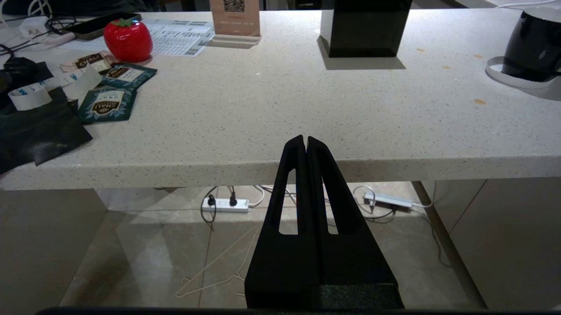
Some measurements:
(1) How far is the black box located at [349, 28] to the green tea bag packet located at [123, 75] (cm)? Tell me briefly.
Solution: About 39.5 cm.
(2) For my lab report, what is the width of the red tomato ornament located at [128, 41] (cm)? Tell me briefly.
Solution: My estimate is 7.5 cm.
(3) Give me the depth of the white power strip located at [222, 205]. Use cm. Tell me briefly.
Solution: Somewhere near 132.4 cm.
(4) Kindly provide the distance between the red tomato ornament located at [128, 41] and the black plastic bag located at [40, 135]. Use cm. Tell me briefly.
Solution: roughly 22.9 cm
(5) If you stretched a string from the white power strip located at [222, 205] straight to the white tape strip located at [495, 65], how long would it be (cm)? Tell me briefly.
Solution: I'd say 110.9 cm.
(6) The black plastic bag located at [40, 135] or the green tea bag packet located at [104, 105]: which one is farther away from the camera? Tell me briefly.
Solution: I think the green tea bag packet.
